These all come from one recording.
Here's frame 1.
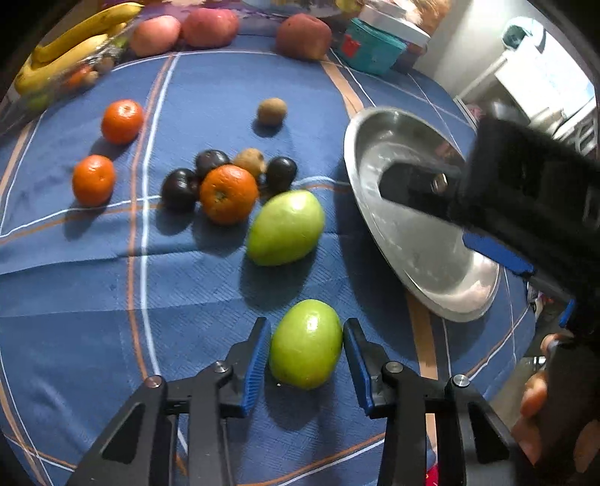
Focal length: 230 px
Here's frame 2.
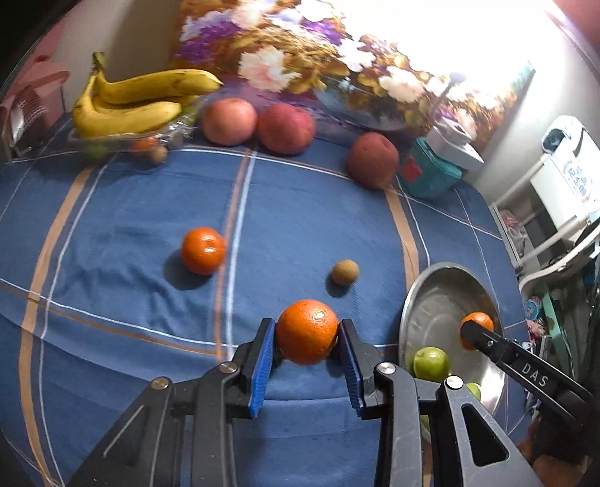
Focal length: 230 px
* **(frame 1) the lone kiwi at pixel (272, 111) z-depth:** 6.2 in
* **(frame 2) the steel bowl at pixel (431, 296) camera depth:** 10.0 in
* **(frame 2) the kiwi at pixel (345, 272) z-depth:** 8.2 in
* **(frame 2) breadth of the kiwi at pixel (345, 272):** 1.0 in
